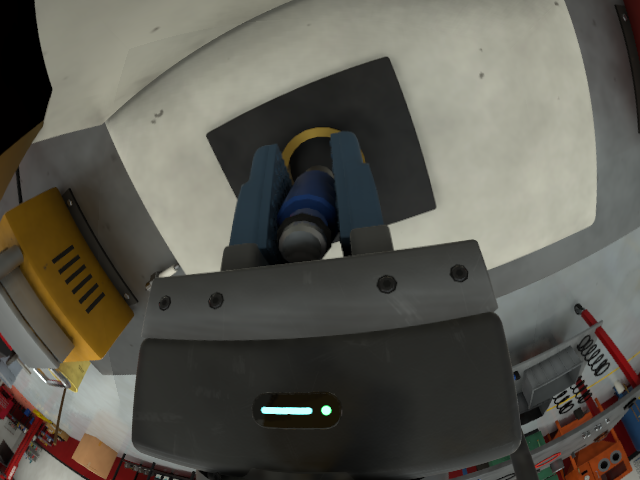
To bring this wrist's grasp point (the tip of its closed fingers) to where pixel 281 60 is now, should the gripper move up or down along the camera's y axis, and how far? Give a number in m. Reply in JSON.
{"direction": "up", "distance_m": 0.071}

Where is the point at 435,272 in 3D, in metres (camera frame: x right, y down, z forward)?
(0.027, 0.008, 0.062)

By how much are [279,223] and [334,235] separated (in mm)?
19

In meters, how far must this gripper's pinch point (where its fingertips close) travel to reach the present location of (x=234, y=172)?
0.065

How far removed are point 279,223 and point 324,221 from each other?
0.053 ft

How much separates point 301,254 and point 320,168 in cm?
6.9

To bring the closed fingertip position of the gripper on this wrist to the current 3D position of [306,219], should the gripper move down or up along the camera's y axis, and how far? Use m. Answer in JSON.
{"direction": "down", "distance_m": 0.026}

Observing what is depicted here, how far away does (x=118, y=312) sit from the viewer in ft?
1.207

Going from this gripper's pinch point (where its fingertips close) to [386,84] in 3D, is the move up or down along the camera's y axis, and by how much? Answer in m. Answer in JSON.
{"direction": "up", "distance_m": 0.055}

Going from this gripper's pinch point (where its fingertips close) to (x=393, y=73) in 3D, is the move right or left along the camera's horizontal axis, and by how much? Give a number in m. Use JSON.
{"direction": "right", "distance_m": 0.045}

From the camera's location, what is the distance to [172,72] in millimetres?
142

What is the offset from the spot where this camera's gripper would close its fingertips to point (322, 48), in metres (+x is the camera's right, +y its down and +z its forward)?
(0.005, -0.076, 0.008)

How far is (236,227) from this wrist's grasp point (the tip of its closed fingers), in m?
0.052

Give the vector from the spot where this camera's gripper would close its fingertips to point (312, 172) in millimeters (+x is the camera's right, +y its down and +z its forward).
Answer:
(0, 3, -8)

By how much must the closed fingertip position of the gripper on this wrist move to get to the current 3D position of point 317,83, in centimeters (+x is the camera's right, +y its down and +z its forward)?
(0.2, -5.5, 1.4)

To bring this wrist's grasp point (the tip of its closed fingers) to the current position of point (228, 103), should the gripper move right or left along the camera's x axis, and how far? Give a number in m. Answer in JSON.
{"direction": "left", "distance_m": 0.052}

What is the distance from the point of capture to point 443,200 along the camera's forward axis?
0.563 ft

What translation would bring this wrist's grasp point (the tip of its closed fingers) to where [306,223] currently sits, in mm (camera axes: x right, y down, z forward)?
(0, 28, -47)

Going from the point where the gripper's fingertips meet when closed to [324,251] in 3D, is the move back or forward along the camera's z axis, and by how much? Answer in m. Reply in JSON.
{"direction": "back", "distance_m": 0.045}

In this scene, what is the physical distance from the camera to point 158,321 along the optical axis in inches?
2.69
